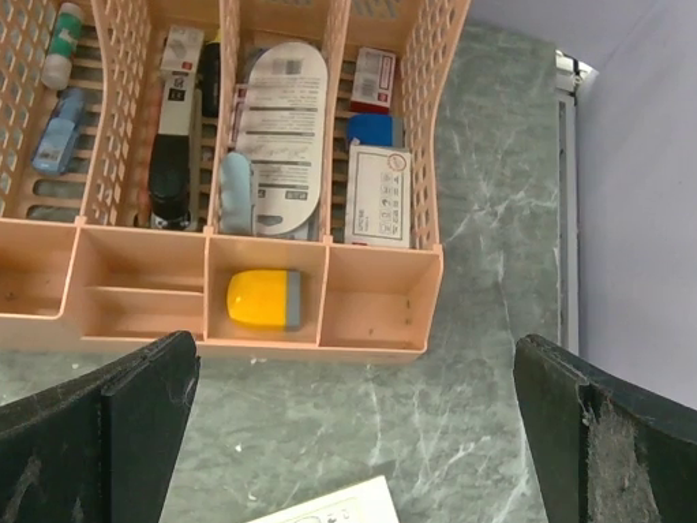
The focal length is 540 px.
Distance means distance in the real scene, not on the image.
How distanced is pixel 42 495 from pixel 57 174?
1.382 feet

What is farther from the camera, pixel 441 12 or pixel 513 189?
pixel 513 189

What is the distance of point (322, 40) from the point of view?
53.1 cm

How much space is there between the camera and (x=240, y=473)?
1.274ft

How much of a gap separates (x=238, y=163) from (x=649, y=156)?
36.3 centimetres

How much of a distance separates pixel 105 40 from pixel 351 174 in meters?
0.20

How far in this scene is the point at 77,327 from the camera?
352 millimetres

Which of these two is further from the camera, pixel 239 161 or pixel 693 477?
pixel 239 161

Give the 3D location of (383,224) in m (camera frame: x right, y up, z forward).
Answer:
(0.030, 0.030, 0.442)

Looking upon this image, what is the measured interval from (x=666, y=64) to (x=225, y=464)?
0.51m

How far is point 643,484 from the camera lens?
0.07 meters

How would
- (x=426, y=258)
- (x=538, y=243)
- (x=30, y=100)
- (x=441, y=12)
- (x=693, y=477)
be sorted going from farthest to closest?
(x=538, y=243) > (x=30, y=100) > (x=441, y=12) > (x=426, y=258) > (x=693, y=477)

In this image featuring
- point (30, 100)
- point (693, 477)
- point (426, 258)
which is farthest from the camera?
point (30, 100)

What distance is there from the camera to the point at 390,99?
52.6cm

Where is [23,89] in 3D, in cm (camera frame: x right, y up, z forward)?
(-25.7, 13.6, 43.8)

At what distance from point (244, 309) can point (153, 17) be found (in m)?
0.30

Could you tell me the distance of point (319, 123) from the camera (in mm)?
452

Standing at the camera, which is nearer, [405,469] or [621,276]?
[405,469]

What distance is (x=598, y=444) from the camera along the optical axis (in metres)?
0.09

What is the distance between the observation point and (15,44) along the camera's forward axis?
1.390 ft

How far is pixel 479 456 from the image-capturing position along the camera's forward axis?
0.42 metres

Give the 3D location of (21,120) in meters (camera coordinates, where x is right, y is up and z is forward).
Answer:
(-0.259, 0.111, 0.438)

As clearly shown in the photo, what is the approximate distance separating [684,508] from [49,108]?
1.716ft
